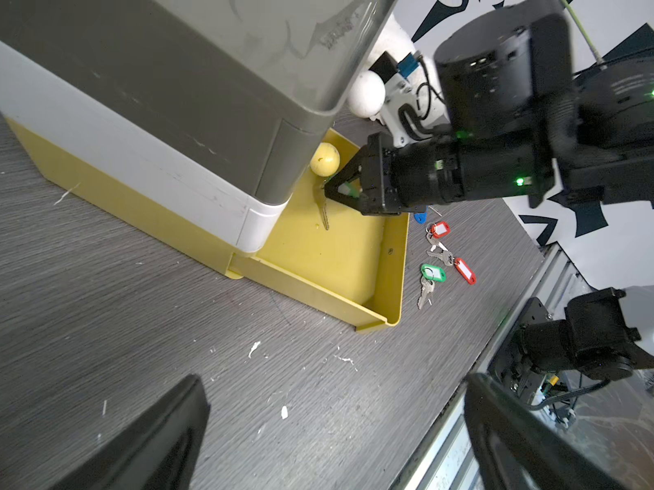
Question: Say whether the yellow drawer at (395, 272) sits closer to the lens than the yellow knob at (323, 160) does. Reply YES or NO.
Answer: NO

Question: what depth is the spot at pixel (473, 422) at
Use a full sentence.
Answer: The camera is separated from the spot at pixel (473, 422) by 9.2 cm.

Question: So how far away from us is the table at (101, 297) in this picture? Use a full sentence.
Answer: The table at (101, 297) lies at roughly 23.1 cm from the camera.

